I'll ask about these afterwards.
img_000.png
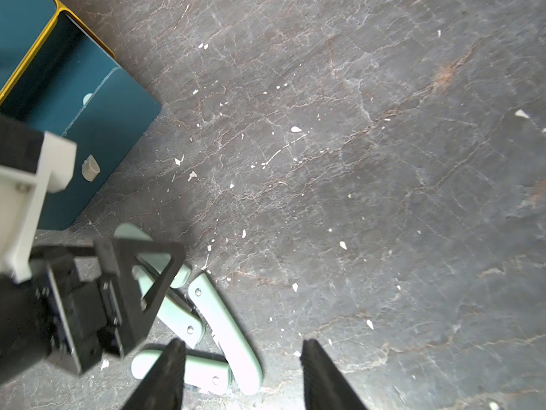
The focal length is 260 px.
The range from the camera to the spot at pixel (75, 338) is 127 mm.
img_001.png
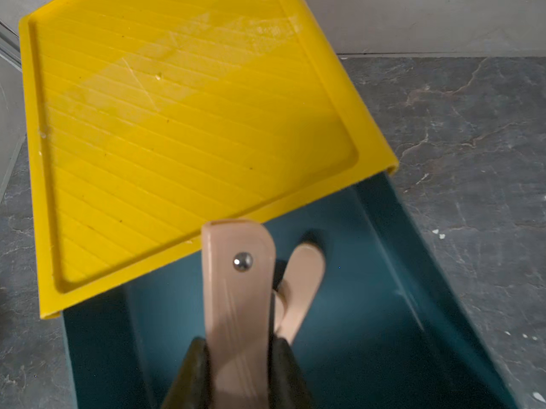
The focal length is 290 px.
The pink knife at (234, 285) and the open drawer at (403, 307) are 135 mm apart.
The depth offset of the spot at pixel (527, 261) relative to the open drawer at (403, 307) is 140 mm.
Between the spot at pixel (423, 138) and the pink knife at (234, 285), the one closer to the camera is the pink knife at (234, 285).
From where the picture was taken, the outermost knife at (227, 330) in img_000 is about 214 mm away.
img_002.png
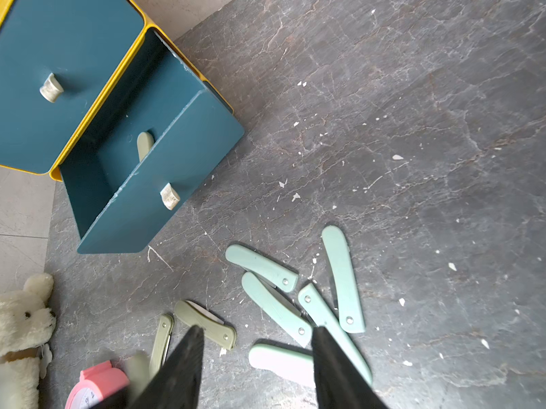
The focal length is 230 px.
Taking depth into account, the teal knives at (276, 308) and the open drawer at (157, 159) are 188 mm apart.
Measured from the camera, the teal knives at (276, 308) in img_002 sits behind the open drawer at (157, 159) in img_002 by 67 mm.
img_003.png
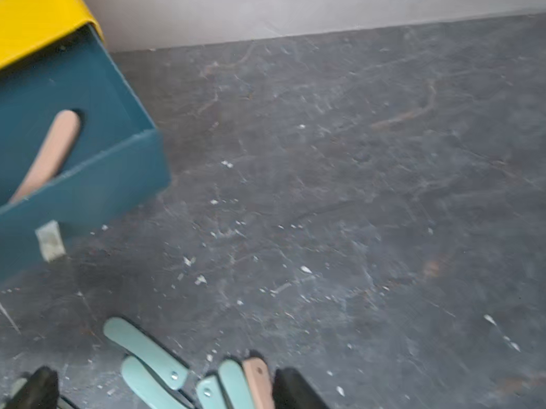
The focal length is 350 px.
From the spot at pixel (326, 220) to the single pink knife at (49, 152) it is 301 mm.
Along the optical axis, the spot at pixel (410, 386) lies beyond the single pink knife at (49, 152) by 131 mm.
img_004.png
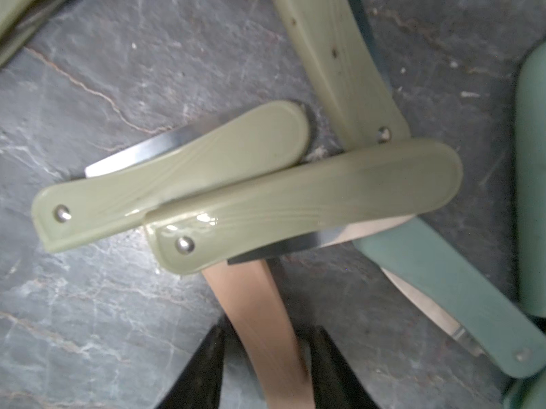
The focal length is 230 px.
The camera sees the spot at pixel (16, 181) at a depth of 82 mm.
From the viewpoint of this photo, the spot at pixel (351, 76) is 77 mm away.
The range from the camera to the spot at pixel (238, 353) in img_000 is 209 mm.
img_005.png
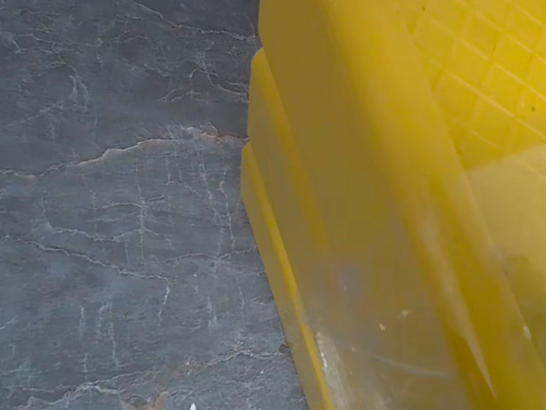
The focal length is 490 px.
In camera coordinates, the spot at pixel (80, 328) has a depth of 299 mm.
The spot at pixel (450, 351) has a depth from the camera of 92 mm.
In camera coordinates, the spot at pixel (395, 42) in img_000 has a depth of 237 mm.
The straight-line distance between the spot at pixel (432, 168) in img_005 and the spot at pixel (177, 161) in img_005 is 249 mm.
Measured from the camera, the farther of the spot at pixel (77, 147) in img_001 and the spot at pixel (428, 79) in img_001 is the spot at pixel (428, 79) in img_001.
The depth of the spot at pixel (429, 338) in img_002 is 207 mm.
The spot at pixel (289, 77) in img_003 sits 517 mm from the camera.
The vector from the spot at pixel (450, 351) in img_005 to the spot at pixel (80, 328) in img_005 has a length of 244 mm.
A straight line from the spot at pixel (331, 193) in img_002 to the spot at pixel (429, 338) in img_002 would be 150 mm long.
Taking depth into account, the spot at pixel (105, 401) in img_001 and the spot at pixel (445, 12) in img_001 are 455 mm apart.
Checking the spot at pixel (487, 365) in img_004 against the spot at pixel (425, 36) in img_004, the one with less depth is the spot at pixel (425, 36) in img_004.
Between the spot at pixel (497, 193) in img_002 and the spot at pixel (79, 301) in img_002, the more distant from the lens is the spot at pixel (79, 301) in img_002.
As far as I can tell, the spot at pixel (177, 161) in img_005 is 331 mm from the camera.
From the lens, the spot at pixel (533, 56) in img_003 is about 562 mm away.
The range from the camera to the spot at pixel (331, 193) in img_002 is 264 mm.
